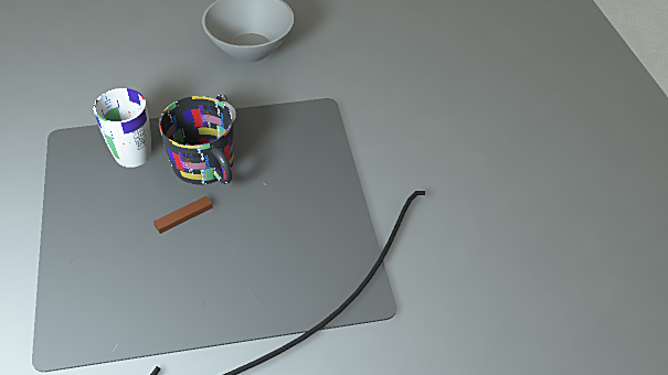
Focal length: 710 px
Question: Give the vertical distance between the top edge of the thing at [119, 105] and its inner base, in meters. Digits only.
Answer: 0.070

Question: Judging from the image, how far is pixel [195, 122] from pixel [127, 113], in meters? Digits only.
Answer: 0.079

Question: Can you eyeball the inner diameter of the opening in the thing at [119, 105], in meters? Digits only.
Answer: 0.052

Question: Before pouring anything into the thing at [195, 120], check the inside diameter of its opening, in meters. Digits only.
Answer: 0.078

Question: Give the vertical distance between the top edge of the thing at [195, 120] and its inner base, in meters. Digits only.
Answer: 0.063

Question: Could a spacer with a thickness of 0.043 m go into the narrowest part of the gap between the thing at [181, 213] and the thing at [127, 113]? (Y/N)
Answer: Y

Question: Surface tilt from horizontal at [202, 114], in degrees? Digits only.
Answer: 88

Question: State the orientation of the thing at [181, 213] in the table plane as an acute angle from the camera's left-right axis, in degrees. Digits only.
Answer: 35

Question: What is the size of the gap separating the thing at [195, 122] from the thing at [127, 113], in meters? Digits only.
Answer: 0.017

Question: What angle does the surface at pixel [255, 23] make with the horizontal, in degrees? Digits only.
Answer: 51

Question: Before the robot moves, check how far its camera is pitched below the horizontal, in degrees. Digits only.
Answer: 49

